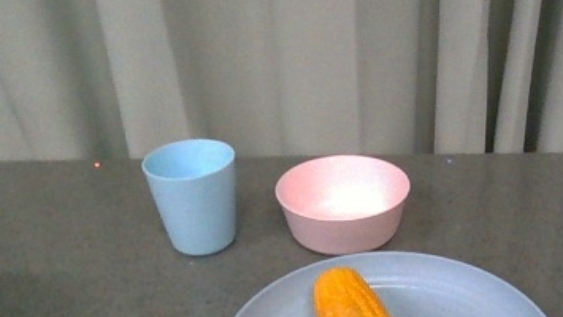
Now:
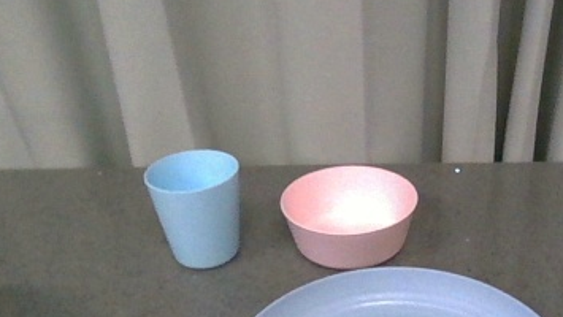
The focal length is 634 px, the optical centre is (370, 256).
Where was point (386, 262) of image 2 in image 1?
[379, 247]
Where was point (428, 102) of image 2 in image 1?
[421, 94]
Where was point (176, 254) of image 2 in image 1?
[173, 241]
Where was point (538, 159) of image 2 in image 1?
[528, 150]
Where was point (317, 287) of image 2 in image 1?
[311, 272]
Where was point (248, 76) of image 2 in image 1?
[243, 69]
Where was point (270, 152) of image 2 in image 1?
[266, 143]
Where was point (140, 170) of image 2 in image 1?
[137, 161]
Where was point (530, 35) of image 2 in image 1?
[519, 28]
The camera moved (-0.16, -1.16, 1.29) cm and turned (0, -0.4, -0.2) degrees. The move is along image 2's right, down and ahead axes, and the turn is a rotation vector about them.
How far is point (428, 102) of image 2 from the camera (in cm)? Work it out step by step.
In image 1: (421, 94)
Lens distortion: small
With the camera's turn undone = (421, 94) rotated by (0, 0.4, 0.2) degrees = (426, 94)
Shift in y = 94 − 102 = -8 px, too small to triangulate
Depth ≈ 70.1 cm
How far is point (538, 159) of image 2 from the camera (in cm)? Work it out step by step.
In image 1: (528, 150)
Lens distortion: small
With the camera's turn undone = (528, 150) rotated by (0, 0.4, 0.2) degrees = (533, 150)
Shift in y = 150 − 159 = -9 px, too small to triangulate
Depth ≈ 72.9 cm
